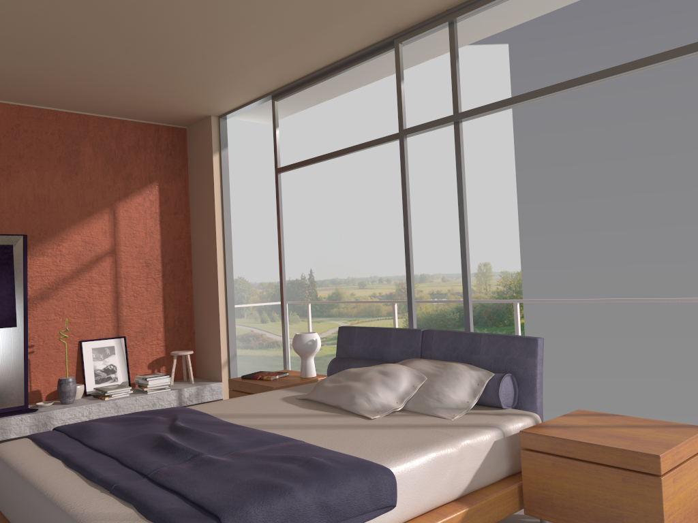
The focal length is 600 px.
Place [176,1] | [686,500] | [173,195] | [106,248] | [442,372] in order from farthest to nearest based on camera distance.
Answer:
[173,195], [106,248], [176,1], [442,372], [686,500]

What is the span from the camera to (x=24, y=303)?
539 cm

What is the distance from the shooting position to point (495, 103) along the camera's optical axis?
3.96m

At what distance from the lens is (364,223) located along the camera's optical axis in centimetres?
2359

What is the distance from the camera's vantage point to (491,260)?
23.7 m

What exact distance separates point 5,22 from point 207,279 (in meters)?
3.25

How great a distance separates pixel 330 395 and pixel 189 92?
3.57 metres

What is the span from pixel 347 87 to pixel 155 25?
2076mm

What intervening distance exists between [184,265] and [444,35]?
12.7 feet

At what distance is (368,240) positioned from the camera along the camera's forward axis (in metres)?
23.6

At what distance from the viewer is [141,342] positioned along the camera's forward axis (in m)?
6.50

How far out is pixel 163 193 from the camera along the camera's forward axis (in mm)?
6760

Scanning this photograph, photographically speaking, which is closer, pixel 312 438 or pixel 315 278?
pixel 312 438

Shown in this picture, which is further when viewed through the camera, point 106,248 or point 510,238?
point 510,238

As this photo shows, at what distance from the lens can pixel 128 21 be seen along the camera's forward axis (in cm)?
417

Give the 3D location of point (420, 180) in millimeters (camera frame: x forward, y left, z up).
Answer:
(23720, -2795, 3170)

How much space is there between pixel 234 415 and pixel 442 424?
120 centimetres

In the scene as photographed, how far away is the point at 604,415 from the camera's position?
119 inches

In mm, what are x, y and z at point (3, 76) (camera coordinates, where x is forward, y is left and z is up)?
(5102, 2920, 1562)

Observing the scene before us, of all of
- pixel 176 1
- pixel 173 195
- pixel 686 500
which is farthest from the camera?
pixel 173 195

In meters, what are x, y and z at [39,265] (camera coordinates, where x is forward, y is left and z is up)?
(5.88, 3.01, -0.04)

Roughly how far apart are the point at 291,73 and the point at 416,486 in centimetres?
396

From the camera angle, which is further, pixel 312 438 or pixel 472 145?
pixel 472 145
